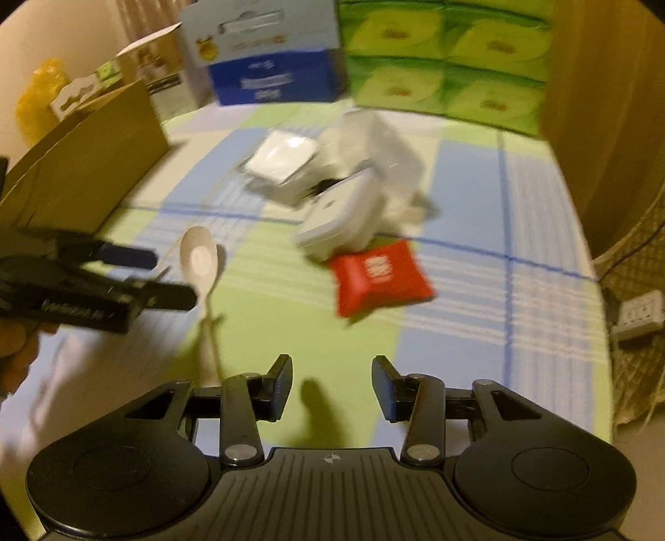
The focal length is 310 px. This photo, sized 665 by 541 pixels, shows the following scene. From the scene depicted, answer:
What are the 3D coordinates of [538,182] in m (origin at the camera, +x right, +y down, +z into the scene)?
(0.226, -0.116, 0.271)

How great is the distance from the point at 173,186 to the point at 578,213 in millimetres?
874

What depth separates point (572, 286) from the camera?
19.9 centimetres

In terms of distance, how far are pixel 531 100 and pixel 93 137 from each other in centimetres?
55.2

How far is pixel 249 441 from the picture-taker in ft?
0.202

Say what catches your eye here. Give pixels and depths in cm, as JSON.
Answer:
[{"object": "brown cardboard box", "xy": [83, 166], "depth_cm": 26.9}, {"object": "red packet", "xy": [380, 276], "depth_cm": 20.5}]

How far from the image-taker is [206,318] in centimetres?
22.5

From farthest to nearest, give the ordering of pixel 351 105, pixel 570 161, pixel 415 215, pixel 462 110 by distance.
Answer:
pixel 570 161, pixel 351 105, pixel 462 110, pixel 415 215

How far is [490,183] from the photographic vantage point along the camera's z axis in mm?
275

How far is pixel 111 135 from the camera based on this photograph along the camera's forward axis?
295 mm

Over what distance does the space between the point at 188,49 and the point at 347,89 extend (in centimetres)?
31.7

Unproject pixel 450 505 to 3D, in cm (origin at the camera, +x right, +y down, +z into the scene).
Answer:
(2.1, 3.8, 4.1)

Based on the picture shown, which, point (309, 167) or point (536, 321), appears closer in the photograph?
point (536, 321)

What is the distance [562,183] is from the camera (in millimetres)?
268

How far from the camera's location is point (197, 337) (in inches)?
8.48

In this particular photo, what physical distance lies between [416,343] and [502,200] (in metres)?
0.176

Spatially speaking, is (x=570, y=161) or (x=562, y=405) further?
(x=570, y=161)

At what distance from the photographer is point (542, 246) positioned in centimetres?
22.4
